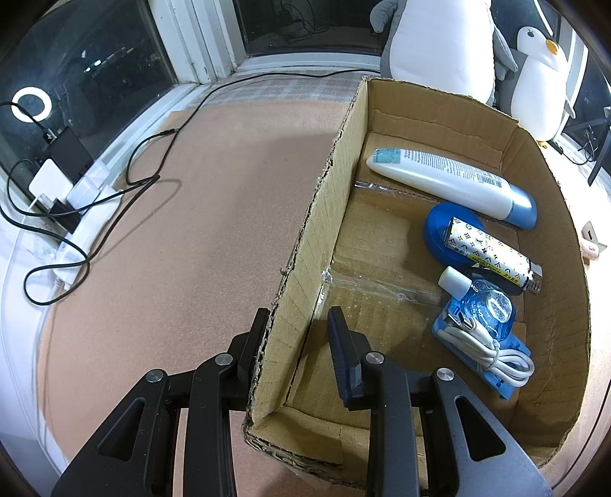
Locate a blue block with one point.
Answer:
[505, 389]

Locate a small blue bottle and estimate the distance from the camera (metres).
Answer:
(485,310), 0.095 metres

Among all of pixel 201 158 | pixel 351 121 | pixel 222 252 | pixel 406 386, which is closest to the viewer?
pixel 406 386

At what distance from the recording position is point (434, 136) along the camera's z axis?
183mm

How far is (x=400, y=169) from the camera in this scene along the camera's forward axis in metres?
0.144

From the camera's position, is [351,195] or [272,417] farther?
[351,195]

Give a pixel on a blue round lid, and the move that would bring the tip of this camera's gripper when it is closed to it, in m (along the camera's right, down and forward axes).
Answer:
(439,226), offset (0.093, -0.054, 0.005)

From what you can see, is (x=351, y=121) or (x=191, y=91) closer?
(x=351, y=121)

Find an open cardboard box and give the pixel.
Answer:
(497, 126)

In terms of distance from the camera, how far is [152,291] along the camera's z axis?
15.8 centimetres

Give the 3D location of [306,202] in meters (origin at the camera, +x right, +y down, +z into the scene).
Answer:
(0.004, -0.040, 0.178)

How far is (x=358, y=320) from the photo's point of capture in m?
0.128

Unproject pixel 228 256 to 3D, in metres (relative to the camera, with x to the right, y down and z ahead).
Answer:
(-0.052, 0.001, 0.164)

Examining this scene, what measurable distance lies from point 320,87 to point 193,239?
0.290m

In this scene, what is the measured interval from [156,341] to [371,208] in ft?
0.608

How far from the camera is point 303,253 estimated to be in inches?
3.63

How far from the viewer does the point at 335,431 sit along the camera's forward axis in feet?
0.305

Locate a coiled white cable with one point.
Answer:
[497, 352]

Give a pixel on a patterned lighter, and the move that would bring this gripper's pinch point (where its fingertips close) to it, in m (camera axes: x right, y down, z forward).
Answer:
[493,252], offset (0.119, -0.036, -0.023)

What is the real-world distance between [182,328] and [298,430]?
0.345ft

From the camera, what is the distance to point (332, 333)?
10.4cm

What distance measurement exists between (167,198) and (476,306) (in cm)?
26.6

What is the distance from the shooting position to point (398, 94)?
16.5 centimetres
